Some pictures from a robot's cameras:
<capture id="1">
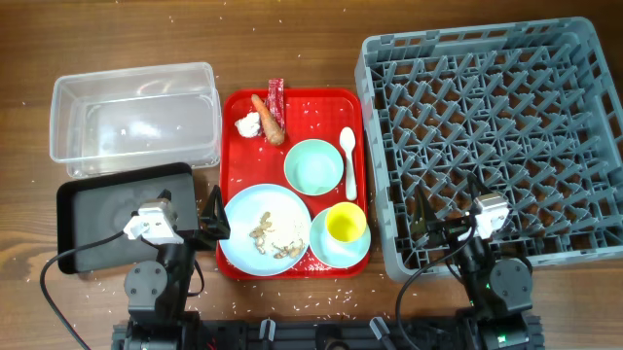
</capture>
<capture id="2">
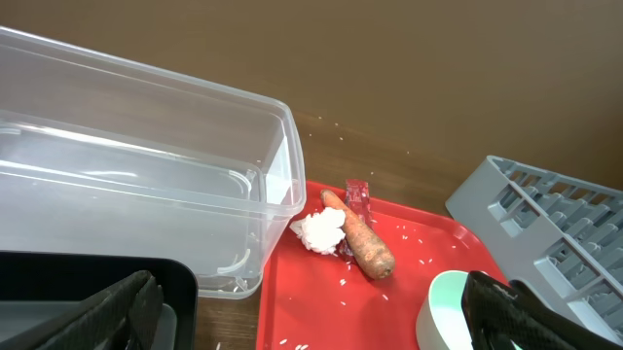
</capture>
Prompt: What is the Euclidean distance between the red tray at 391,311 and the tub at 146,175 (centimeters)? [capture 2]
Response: 29.1 centimeters.

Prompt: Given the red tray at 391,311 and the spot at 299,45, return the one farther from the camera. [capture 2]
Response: The spot at 299,45.

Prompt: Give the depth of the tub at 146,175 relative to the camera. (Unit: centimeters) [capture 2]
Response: 34.2 centimeters.

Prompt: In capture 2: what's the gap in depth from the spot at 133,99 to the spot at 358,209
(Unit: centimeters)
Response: 6.4 centimeters.

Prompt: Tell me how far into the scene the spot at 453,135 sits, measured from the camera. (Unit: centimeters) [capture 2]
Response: 63.9 centimeters.

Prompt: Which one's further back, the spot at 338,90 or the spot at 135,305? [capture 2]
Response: The spot at 338,90.

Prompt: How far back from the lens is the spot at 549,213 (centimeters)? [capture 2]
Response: 52.5 centimeters.

